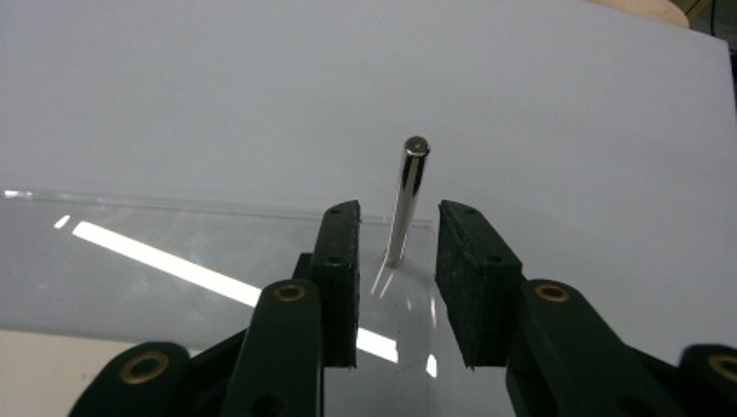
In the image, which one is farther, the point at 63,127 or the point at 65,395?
the point at 63,127

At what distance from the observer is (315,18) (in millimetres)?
199

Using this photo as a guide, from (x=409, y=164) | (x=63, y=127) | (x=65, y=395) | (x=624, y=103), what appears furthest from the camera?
(x=624, y=103)

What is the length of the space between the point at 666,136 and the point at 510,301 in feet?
0.53

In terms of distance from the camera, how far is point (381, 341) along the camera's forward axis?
12.9 centimetres

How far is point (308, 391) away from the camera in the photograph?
1.91 inches

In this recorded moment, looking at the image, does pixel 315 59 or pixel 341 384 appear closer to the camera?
pixel 341 384

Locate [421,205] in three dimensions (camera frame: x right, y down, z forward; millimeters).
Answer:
(22, -1, 153)

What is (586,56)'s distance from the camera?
19.5 cm

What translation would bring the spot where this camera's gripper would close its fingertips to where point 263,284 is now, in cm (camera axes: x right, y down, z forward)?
(-4.6, 2.1, 2.3)

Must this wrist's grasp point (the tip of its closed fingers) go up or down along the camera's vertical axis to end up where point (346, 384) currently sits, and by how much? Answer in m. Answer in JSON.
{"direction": "down", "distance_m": 0.051}

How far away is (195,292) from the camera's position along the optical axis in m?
0.13

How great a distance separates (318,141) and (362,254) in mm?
55

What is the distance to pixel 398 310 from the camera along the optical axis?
0.13 meters

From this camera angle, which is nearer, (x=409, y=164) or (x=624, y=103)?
(x=409, y=164)

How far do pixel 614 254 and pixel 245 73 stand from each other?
7.01 inches

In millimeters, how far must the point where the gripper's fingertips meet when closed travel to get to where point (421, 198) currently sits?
45

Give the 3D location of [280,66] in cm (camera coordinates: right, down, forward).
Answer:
(-4.2, -6.8, 18.2)

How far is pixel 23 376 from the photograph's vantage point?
0.12 metres

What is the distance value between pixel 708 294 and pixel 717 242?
0.03 meters

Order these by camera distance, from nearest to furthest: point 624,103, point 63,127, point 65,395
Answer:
point 65,395 < point 63,127 < point 624,103

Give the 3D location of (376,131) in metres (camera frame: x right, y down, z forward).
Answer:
(0.004, -0.034, 0.168)

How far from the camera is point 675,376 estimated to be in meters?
0.06

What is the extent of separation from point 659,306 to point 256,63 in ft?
0.65

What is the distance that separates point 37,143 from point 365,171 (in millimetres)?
138

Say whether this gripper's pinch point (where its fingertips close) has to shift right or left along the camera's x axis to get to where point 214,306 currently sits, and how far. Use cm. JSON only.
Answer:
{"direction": "left", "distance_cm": 6.2}

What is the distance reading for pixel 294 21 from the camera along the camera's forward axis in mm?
197
